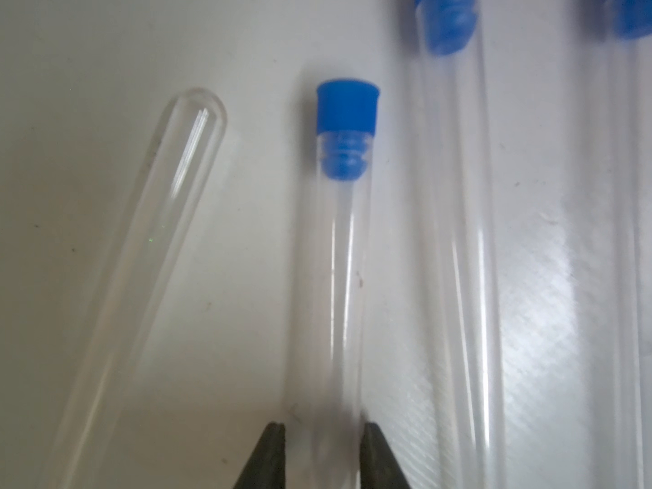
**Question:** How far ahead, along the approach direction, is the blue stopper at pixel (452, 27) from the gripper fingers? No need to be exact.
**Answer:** 0.03 m

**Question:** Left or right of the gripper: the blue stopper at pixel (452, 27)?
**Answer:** right

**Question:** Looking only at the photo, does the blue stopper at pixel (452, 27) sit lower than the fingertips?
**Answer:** no

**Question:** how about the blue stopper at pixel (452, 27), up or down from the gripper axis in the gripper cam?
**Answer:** up

